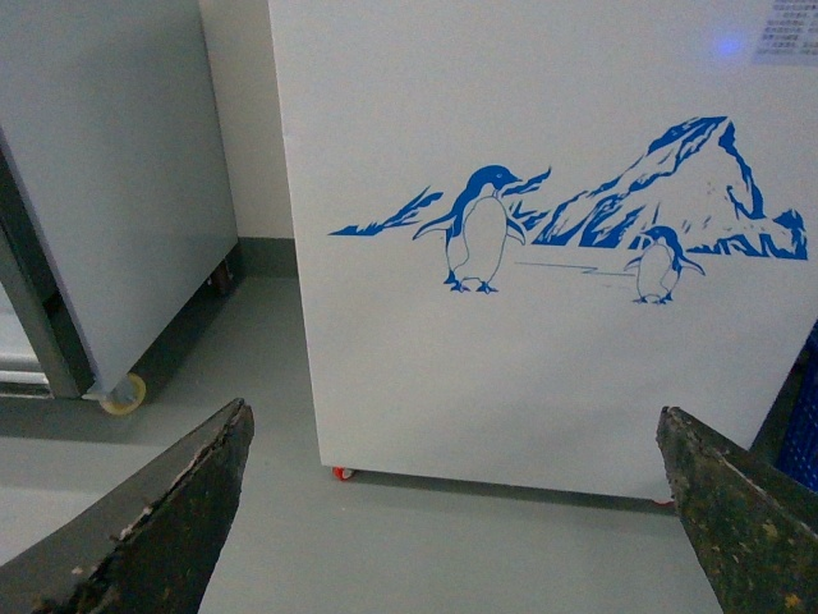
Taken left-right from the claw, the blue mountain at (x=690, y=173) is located 217 millimetres to the right.
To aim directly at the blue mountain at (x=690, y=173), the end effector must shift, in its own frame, down.
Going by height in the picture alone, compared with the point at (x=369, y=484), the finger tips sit higher.
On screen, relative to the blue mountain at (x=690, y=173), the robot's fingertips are lower.
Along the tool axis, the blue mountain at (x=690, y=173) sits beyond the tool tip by 329 millimetres.
